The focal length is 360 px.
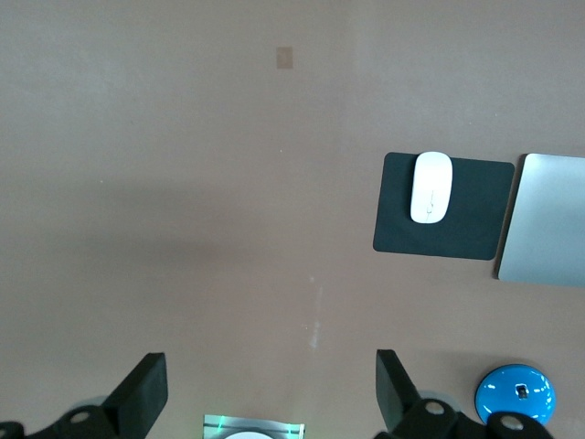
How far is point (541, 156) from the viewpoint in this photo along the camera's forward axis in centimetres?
54.6

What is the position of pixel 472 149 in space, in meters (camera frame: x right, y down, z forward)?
(0.276, -0.115, 0.549)

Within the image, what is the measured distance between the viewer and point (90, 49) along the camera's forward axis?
0.521m

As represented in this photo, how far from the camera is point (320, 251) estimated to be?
59.2 centimetres

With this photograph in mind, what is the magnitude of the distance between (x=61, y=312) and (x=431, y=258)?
65.4 centimetres

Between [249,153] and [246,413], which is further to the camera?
[246,413]

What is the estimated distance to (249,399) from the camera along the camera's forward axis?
2.179ft

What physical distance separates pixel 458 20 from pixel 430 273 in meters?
0.389

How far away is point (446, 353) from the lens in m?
0.636

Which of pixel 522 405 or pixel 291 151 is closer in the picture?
pixel 291 151

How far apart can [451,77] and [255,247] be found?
40.0cm

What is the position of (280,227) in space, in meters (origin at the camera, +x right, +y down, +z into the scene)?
(-0.025, 0.006, 0.583)

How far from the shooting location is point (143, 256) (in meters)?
0.598

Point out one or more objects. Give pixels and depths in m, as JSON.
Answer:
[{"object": "mouse", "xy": [431, 186], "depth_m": 0.541}, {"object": "lamp", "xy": [514, 393], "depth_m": 0.634}]

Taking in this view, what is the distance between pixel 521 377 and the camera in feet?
2.069

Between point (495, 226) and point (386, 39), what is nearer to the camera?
point (386, 39)

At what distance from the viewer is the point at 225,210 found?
577mm

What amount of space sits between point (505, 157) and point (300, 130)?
325 mm
